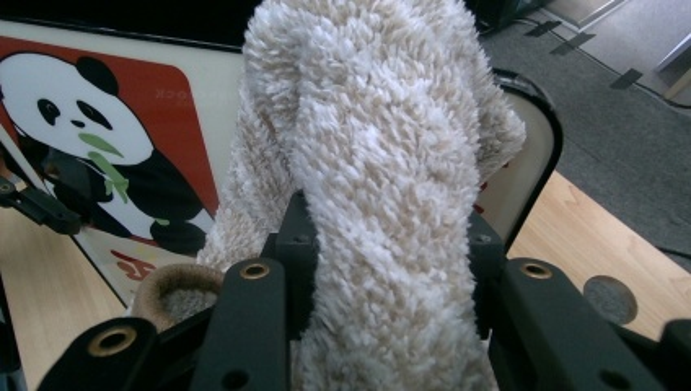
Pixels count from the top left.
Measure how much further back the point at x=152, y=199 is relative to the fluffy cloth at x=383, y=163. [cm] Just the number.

14.0

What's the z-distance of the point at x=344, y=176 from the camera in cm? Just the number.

7.6

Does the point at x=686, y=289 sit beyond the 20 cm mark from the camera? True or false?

true

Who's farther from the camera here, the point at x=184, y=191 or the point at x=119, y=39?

point at x=184, y=191

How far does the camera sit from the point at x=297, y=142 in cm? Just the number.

8.4

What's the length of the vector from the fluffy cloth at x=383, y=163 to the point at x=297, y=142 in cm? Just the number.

2.2

